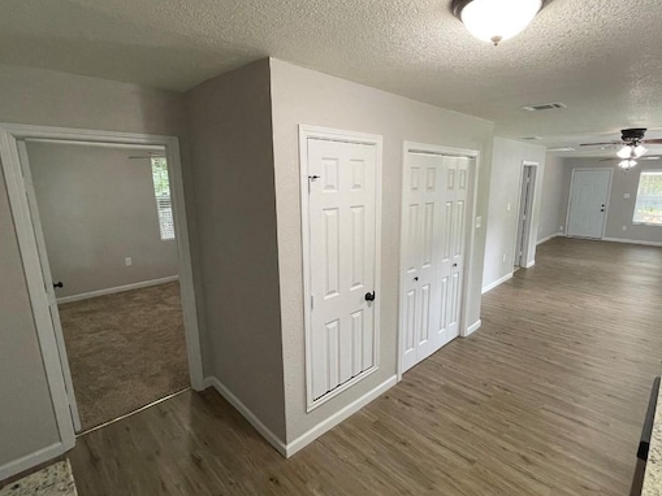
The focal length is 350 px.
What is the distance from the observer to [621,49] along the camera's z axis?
1581 millimetres

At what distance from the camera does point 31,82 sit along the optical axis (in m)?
2.13

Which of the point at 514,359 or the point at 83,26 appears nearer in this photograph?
the point at 83,26

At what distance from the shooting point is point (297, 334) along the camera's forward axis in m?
2.21

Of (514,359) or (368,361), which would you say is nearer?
(368,361)

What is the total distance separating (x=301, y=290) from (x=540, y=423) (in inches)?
79.6

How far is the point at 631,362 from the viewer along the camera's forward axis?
3.13m

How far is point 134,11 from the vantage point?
1.40m

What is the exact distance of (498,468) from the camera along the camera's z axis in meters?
2.04

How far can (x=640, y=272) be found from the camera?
6127mm

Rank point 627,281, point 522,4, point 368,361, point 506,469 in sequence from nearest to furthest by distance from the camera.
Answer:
1. point 522,4
2. point 506,469
3. point 368,361
4. point 627,281

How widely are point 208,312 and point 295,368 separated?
3.57 ft

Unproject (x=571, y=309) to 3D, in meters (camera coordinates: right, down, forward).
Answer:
(3.33, 0.86, 4.49)

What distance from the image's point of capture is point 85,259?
213 inches

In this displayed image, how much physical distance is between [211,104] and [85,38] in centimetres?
77

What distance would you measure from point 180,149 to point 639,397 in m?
4.15

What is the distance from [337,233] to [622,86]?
2110mm

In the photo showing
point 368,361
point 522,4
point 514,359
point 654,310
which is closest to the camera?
point 522,4

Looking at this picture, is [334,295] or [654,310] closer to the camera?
[334,295]

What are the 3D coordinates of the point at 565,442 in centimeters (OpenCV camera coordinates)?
(161, 133, 221)

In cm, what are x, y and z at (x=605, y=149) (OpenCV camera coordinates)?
(545, -193, 647)

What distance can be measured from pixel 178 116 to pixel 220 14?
56.1 inches

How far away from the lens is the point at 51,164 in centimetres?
497
